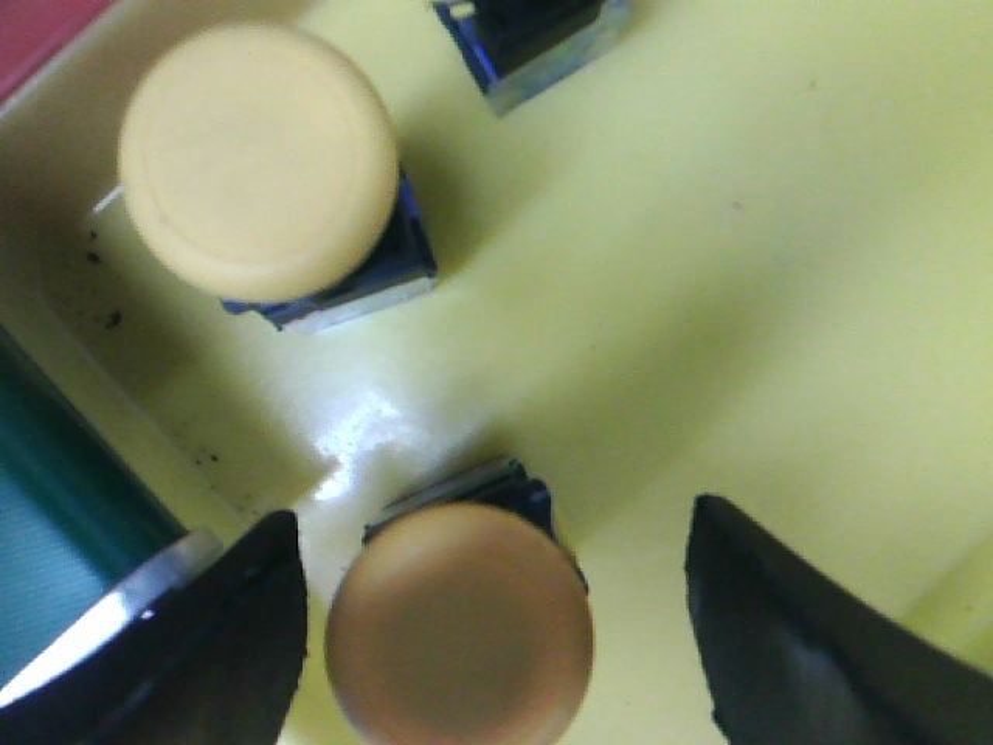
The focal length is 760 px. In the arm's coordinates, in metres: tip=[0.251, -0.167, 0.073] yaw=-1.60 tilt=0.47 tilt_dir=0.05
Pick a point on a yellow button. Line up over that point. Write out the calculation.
Yellow button: pixel (259, 169)
Where the gripper would land: (506, 562)
Offset right in the image ~ -0.032 m
Offset up in the image ~ 0.057 m
Image right, in the arm's axes = (cos(yaw), sin(yaw)) = (cos(-1.60), sin(-1.60)) = (-0.029, -1.000)
Image up, in the arm's axes = (-sin(yaw), cos(yaw)) = (1.000, -0.029)
Move = offset right * image right + offset up * image up = -0.032 * (-0.029, -1.000) + 0.057 * (1.000, -0.029) = (0.058, 0.030) m
New position = tip + move = (0.251, -0.167) + (0.058, 0.030) = (0.309, -0.137) m
Length of the move = sqrt(0.058**2 + 0.030**2) = 0.065 m
Lined up to begin with (within 0.02 m)? 0.065 >= 0.02, so no
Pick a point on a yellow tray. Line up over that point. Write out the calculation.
Yellow tray: pixel (716, 256)
Where the gripper would land: (506, 562)
Offset right in the image ~ 0.050 m
Offset up in the image ~ 0.061 m
Image right, in the arm's axes = (cos(yaw), sin(yaw)) = (cos(-1.60), sin(-1.60)) = (-0.029, -1.000)
Image up, in the arm's axes = (-sin(yaw), cos(yaw)) = (1.000, -0.029)
Move = offset right * image right + offset up * image up = 0.050 * (-0.029, -1.000) + 0.061 * (1.000, -0.029) = (0.060, -0.052) m
New position = tip + move = (0.251, -0.167) + (0.060, -0.052) = (0.311, -0.219) m
Length of the move = sqrt(0.060**2 + (-0.052)**2) = 0.079 m
Lined up to begin with (within 0.02 m)? 0.079 >= 0.02, so no
